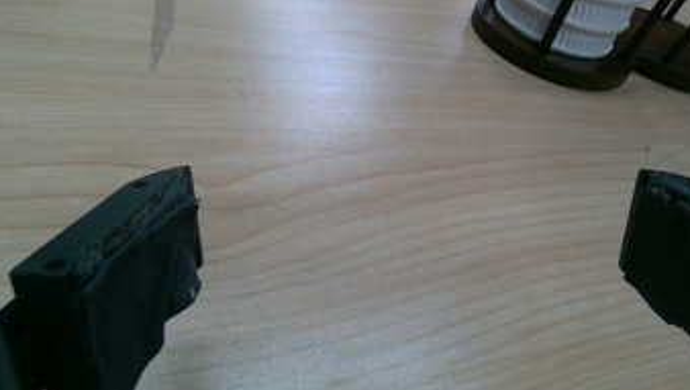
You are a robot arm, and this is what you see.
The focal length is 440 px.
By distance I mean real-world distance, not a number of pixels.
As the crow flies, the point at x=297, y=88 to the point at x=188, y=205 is 12 centimetres.
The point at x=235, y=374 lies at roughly 11 centimetres from the camera.
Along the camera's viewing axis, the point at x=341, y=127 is 18 centimetres out.
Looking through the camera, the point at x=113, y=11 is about 21 centimetres away.
